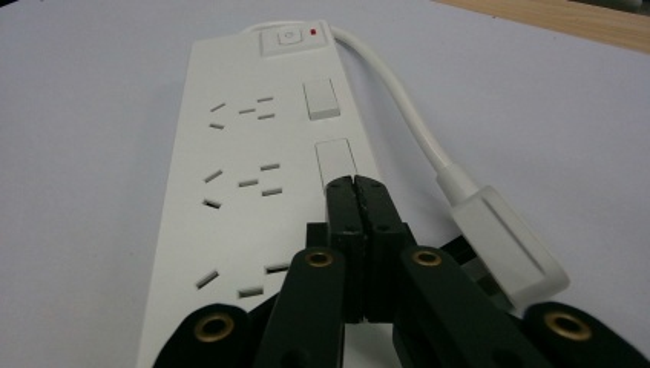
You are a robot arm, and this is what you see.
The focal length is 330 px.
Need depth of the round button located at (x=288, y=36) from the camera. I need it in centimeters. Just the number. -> 19.1
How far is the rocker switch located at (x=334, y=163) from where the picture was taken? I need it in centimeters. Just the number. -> 13.1
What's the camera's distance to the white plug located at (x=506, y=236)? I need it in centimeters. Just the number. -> 9.7
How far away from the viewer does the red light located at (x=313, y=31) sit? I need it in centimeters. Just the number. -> 19.2
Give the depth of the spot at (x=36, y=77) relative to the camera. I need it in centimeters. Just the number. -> 24.3
